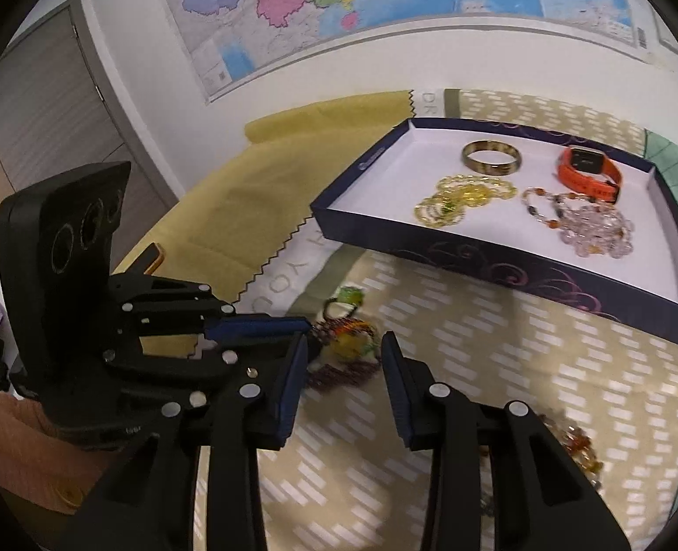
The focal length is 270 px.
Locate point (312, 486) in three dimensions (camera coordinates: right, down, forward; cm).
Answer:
(-1.3, 10.1, 9.9)

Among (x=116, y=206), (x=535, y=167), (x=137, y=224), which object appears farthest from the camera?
(x=137, y=224)

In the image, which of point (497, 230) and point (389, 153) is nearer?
point (497, 230)

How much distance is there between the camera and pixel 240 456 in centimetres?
5.1

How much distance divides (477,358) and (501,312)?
31mm

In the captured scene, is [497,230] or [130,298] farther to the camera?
[497,230]

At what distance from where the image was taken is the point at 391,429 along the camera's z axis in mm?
109

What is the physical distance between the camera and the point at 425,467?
9.2 cm

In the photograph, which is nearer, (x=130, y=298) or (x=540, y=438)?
(x=540, y=438)

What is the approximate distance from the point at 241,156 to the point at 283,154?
0.502 ft

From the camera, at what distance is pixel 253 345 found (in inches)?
4.87

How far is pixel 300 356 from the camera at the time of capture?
10.4 centimetres

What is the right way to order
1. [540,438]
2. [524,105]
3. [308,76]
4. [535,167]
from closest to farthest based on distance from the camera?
[540,438] → [535,167] → [524,105] → [308,76]

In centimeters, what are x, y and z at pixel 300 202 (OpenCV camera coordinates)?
(-4.0, -7.5, 26.7)

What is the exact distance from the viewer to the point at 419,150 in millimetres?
265

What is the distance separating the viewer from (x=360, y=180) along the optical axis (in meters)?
0.227

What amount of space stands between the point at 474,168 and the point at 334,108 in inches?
11.81

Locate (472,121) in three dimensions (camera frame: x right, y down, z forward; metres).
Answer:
(0.141, -0.163, 0.226)

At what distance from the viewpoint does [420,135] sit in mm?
272

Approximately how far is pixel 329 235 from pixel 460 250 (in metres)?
0.104

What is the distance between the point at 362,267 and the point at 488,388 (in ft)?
0.365

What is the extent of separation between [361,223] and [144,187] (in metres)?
1.453

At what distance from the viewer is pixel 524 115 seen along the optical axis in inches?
9.15
